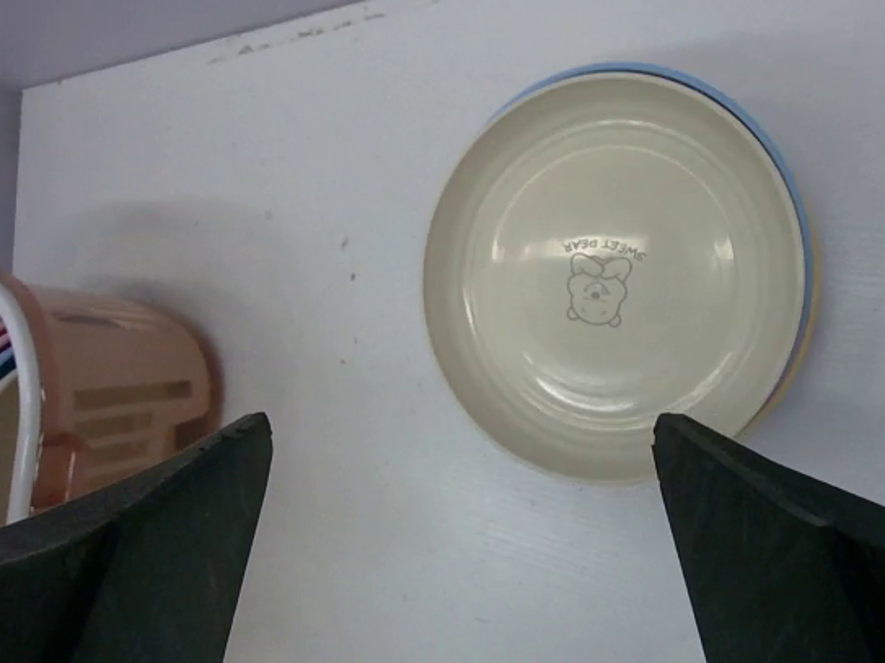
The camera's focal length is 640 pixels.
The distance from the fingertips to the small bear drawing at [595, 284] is nineteen centimetres.
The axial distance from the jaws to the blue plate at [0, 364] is eighteen centimetres.
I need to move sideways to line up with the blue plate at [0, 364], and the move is thirty centimetres to the left.
